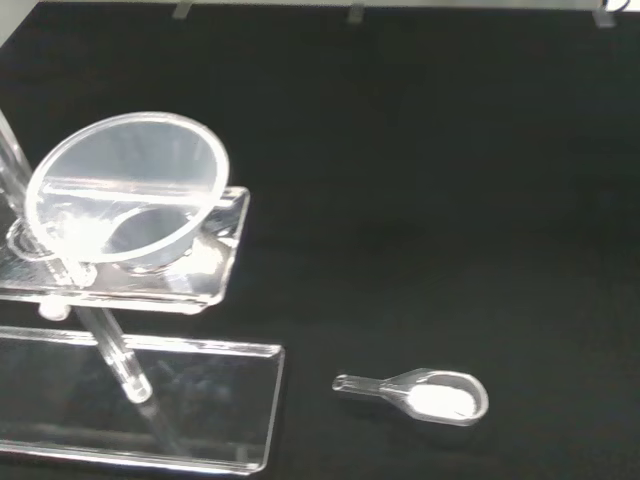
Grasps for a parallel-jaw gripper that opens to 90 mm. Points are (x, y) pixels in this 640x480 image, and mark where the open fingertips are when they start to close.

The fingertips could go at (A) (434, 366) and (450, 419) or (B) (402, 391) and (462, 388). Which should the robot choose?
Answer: A

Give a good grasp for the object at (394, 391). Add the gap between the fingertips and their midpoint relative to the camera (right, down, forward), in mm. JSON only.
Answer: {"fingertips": [[425, 416], [439, 364]], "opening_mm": 43, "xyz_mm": [78, 107, 439]}

